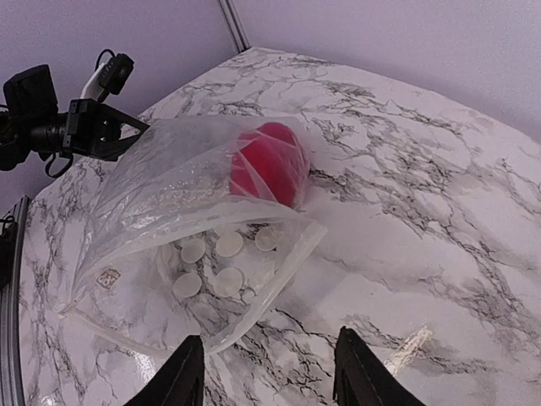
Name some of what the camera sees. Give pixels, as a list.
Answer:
- sealing strip (275,275)
- small clear scrap (408,347)

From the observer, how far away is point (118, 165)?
0.304 metres

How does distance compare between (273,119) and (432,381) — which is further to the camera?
(273,119)

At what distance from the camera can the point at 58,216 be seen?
0.457m

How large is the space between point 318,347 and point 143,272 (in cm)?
20.7

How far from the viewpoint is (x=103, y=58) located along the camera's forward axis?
0.567 meters

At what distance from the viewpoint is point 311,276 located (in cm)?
24.4

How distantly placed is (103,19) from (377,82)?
0.616 metres

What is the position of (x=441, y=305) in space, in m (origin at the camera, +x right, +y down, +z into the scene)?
(0.139, 0.082, 0.188)

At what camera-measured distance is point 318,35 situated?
0.507 metres

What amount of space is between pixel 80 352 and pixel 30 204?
0.493 meters

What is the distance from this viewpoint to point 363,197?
281mm

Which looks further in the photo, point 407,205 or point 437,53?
point 437,53

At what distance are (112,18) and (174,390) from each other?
29.62 inches

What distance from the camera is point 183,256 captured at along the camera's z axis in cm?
30.1

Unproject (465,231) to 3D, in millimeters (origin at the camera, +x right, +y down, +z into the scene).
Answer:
(182, 27, 219)

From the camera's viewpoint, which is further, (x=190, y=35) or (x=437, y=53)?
(x=190, y=35)

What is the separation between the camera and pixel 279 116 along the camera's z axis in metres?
0.422
